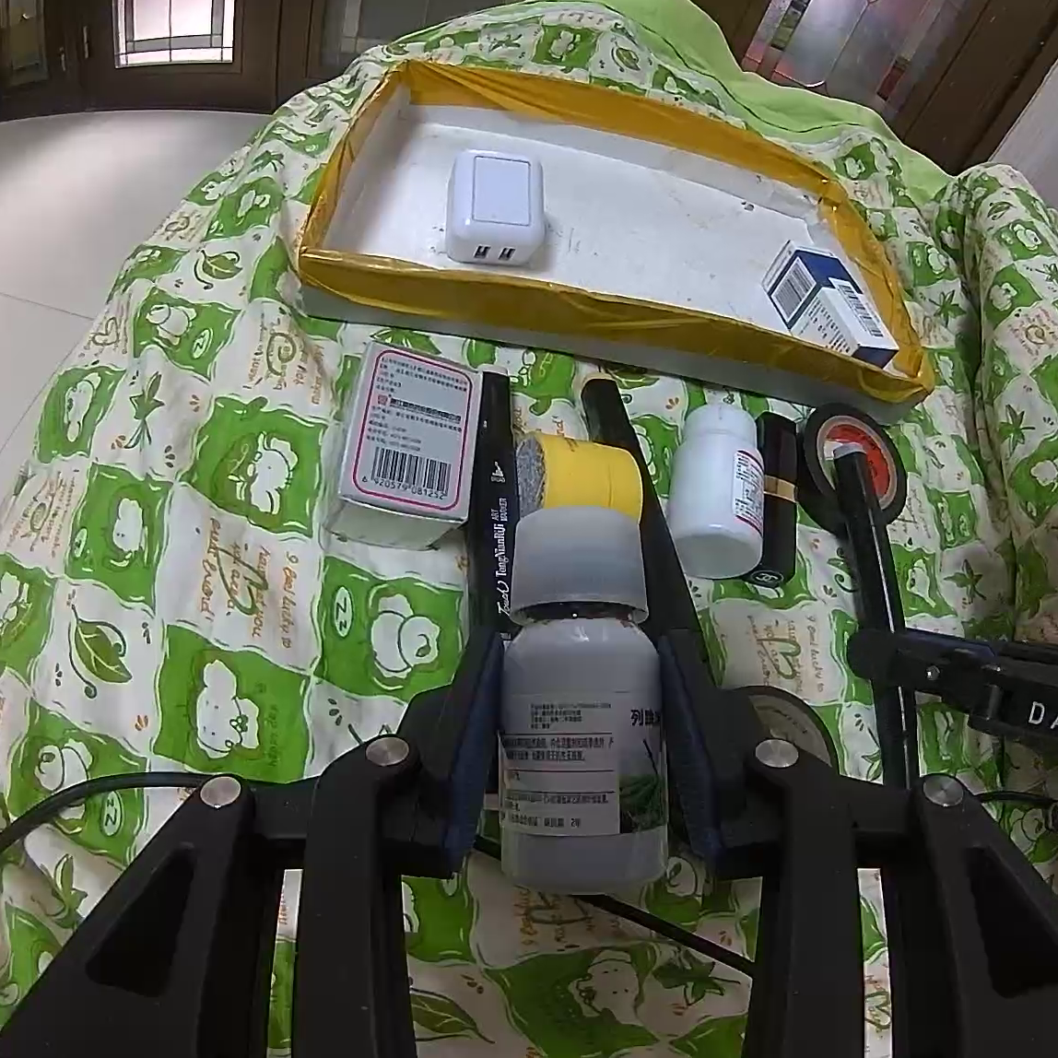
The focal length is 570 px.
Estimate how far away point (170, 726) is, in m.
0.115
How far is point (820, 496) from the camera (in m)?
0.222
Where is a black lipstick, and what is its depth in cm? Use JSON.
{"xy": [778, 495], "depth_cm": 21.3}
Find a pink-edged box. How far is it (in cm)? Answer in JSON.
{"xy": [411, 450], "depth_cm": 14.2}
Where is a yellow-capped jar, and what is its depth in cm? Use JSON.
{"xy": [586, 472], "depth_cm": 16.9}
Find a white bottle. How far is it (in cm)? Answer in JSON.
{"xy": [715, 492], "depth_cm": 18.8}
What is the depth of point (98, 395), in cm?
14.5
